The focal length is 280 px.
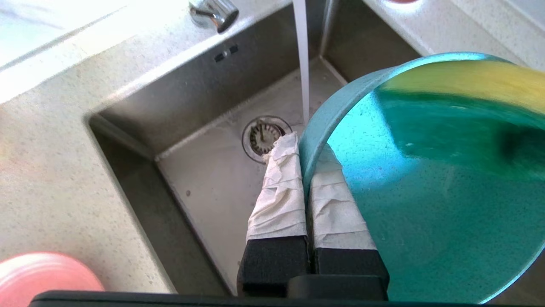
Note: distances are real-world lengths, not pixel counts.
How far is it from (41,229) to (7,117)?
0.187 meters

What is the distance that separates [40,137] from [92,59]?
142 millimetres

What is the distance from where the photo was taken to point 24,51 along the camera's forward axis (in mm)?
393

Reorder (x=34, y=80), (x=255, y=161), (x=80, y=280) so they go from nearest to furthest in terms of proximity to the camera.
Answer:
1. (x=80, y=280)
2. (x=34, y=80)
3. (x=255, y=161)

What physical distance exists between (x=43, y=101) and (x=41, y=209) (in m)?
0.168

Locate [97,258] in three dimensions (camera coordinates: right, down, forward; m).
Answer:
(-0.217, 0.125, 0.337)

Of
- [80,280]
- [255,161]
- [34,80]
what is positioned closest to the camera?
[80,280]

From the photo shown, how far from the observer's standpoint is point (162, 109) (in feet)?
1.655

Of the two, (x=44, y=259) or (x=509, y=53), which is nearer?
(x=44, y=259)

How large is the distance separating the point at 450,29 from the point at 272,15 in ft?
1.055

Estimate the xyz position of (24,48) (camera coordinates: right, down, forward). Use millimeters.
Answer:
(-354, -154, 391)

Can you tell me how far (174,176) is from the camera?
23.31 inches

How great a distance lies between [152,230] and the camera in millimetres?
385

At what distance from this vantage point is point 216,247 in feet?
1.788

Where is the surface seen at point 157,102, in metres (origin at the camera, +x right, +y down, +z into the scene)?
(-0.202, -0.095, 0.482)

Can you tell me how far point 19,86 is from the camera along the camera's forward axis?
411mm

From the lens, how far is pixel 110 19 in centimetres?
41.9

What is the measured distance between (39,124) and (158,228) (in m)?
0.229

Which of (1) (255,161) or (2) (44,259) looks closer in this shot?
(2) (44,259)

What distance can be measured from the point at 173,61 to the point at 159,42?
4.1 cm

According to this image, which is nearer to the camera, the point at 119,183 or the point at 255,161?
the point at 119,183

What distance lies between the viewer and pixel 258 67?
57.4 centimetres

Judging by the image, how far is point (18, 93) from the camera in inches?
16.34
